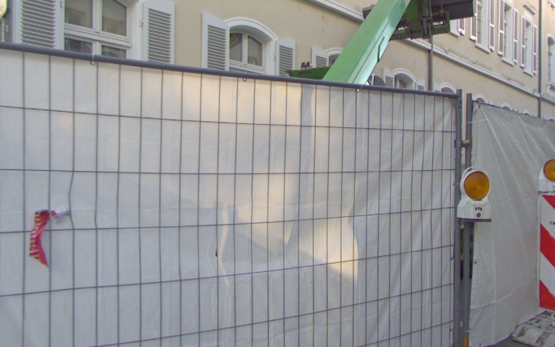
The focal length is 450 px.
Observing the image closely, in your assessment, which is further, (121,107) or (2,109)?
(121,107)

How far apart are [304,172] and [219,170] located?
0.51 metres

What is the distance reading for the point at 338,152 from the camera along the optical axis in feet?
8.95

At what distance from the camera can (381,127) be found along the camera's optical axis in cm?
288

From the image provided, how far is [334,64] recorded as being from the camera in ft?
16.8

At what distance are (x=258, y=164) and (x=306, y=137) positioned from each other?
338mm

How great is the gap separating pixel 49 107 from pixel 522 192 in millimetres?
3782

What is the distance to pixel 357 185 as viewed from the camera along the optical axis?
2.82m

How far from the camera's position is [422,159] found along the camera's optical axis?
311cm

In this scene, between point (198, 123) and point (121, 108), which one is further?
point (198, 123)

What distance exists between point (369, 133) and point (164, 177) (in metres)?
1.32

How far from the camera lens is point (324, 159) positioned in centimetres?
268

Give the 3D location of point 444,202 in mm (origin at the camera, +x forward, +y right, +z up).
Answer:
(3250, 1191, -195)

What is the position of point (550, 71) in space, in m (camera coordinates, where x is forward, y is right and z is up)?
(22.63, 13.49, 4.87)

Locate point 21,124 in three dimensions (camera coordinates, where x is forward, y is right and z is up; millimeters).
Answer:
(1923, -1130, 210)

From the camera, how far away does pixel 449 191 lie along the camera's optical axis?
3.28 m

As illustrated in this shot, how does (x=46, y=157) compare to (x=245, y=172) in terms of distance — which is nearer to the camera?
(x=46, y=157)

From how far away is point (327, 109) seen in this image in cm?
267

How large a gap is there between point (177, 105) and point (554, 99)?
25849 millimetres

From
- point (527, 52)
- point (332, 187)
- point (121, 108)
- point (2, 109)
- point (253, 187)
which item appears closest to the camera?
point (2, 109)

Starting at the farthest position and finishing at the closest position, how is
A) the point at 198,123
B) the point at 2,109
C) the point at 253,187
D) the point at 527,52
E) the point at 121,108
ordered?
the point at 527,52 → the point at 253,187 → the point at 198,123 → the point at 121,108 → the point at 2,109

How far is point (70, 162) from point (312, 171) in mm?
1312

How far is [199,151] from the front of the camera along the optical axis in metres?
2.34
